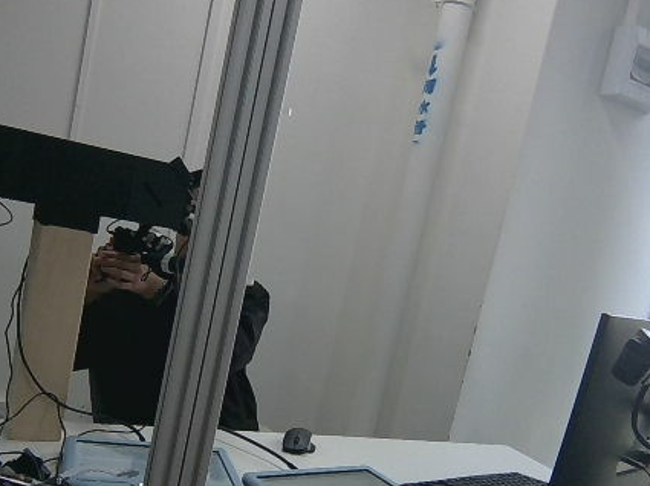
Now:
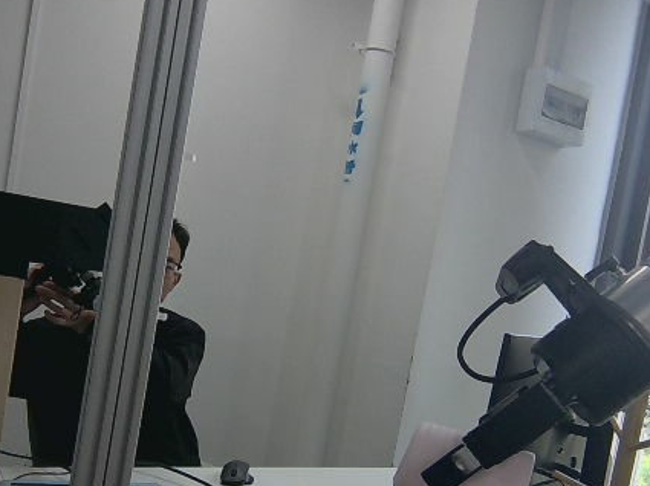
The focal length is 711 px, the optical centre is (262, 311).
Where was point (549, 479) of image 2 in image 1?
[634, 468]
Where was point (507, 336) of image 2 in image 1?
[604, 317]
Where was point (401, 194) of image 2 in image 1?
[473, 158]
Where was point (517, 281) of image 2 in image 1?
moved
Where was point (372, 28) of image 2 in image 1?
out of view
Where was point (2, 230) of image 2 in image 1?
[75, 183]
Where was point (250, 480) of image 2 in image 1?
[311, 448]
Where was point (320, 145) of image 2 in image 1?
[389, 104]
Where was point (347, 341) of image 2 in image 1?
[408, 309]
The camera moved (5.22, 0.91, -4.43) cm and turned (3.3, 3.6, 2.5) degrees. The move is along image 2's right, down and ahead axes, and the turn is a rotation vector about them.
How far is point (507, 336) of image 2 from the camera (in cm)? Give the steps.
Same point in image 1: (604, 317)
Lens distortion: small
With the camera's turn undone = (604, 317) rotated by (-3.3, -3.6, -2.5) degrees = (552, 344)
Parallax in x = 552 - 507 = 45 px
Pixels from centre = 552 - 262 = 290 px
Depth = (focal length · move right - pixels from centre · move ahead) / parallax = (711 · 5.22 - 290 · (-4.43)) / 45 = (3711.42 - (-1284.7)) / 45 = 4996.12 / 45 = 111.0 cm
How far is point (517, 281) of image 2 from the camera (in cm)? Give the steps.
Same point in image 1: it moved, so can't triangulate
Estimated depth ≈ 54.8 cm
